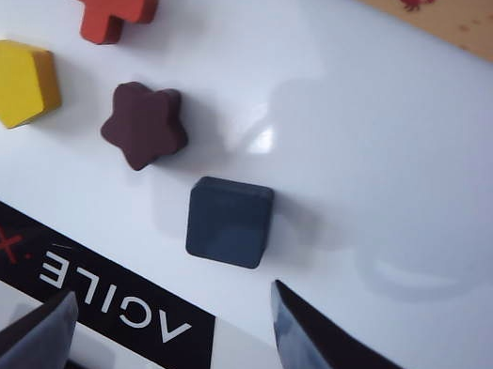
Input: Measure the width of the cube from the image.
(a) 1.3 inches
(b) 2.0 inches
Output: a
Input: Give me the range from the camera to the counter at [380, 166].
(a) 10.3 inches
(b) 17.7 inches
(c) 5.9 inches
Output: c
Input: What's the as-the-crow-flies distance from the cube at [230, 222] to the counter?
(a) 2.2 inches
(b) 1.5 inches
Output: a
